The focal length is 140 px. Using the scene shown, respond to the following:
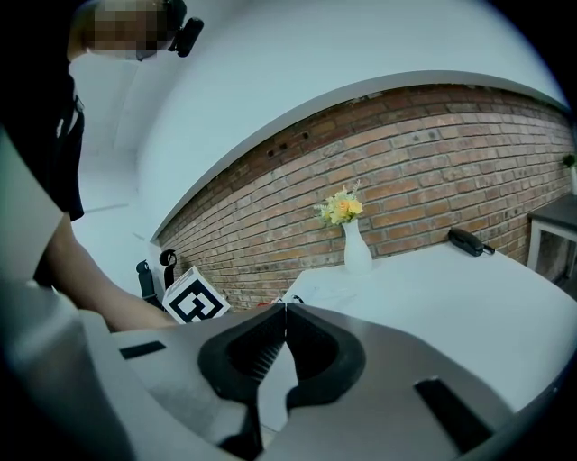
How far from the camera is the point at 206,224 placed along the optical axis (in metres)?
0.946

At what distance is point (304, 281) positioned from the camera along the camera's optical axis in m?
0.564

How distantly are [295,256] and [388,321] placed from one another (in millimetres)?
500

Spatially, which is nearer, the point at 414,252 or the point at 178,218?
the point at 414,252

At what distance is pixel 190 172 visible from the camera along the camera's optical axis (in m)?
0.711

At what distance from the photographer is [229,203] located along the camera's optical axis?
0.798 m

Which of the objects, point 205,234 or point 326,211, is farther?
point 205,234

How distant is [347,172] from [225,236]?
0.813 meters

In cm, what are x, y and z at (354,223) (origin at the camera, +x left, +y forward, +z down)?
(-22.1, 43.4, -3.1)

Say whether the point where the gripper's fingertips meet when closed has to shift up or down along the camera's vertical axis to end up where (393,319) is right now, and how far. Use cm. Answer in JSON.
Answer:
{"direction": "down", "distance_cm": 13.8}

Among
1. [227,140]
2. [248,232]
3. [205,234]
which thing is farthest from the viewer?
[205,234]

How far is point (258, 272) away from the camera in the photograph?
81.9 centimetres

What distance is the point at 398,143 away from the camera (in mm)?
387

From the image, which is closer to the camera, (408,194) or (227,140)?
(408,194)

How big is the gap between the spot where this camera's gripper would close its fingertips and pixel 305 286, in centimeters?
44.5

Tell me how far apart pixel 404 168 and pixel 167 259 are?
1861mm

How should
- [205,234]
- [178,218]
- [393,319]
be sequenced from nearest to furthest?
1. [393,319]
2. [205,234]
3. [178,218]

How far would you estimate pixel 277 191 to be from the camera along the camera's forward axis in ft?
2.134

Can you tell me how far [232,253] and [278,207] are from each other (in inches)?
18.93

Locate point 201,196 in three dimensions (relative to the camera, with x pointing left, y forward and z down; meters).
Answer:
(0.667, 0.907, -0.275)

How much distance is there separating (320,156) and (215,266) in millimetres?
1069

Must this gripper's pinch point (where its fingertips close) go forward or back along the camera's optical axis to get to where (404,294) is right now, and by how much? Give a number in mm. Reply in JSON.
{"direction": "forward", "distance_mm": 169}

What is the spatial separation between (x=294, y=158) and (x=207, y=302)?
62.2 cm

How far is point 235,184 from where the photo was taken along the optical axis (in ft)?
2.454

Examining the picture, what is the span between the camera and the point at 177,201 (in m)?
0.851

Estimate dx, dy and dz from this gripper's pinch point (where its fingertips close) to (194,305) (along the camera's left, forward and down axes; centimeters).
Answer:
(11.5, 3.4, 4.0)

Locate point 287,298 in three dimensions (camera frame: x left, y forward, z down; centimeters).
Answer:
(0.9, 46.8, 24.0)
